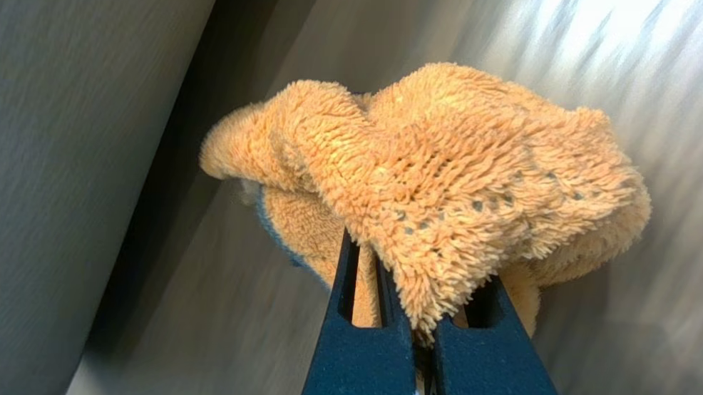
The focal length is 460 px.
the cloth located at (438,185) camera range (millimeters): 87
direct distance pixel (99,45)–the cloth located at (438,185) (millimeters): 105
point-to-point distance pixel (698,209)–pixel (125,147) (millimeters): 170
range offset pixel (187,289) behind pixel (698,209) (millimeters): 134
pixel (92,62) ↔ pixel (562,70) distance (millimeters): 129
